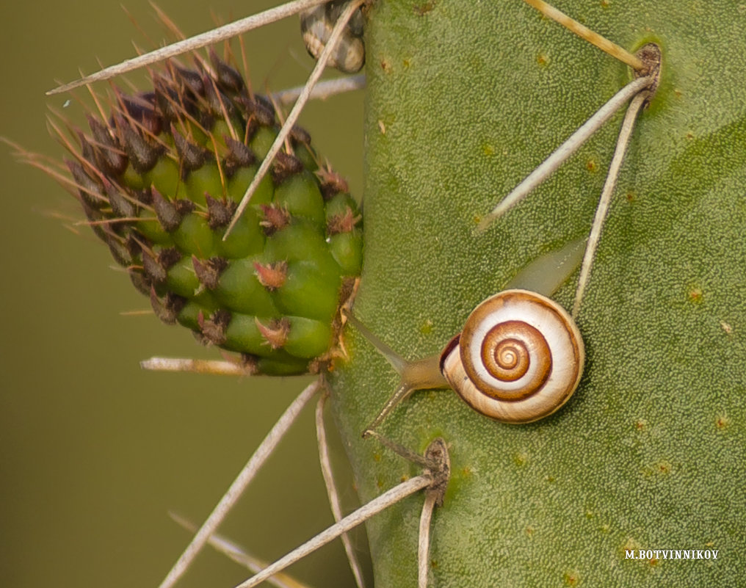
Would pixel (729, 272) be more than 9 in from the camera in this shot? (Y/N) N
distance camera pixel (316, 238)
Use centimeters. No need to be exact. 13 cm
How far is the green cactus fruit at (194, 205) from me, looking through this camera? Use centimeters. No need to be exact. 13 cm
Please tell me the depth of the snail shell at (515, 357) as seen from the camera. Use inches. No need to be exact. 5 in
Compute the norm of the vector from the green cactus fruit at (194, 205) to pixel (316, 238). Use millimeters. 14 mm
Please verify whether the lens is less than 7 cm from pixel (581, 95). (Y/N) N
